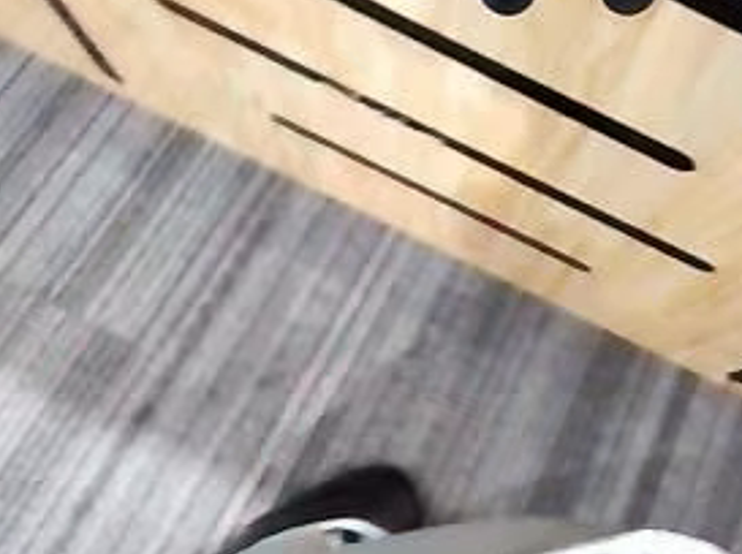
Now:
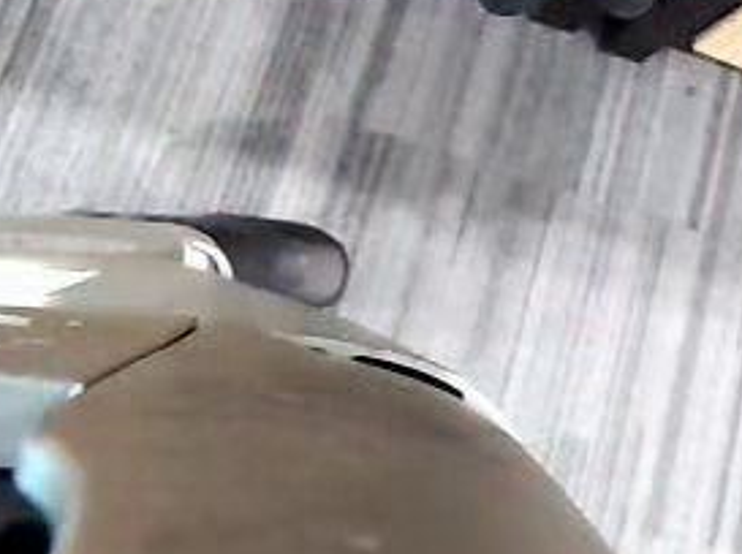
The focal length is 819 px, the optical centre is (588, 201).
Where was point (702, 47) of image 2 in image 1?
out of view
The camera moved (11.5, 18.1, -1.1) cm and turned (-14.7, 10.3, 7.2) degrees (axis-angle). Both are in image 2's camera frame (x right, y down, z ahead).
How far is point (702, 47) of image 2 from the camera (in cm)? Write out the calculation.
Match in image 1: out of view, so can't triangulate
Estimated depth ≈ 66.9 cm
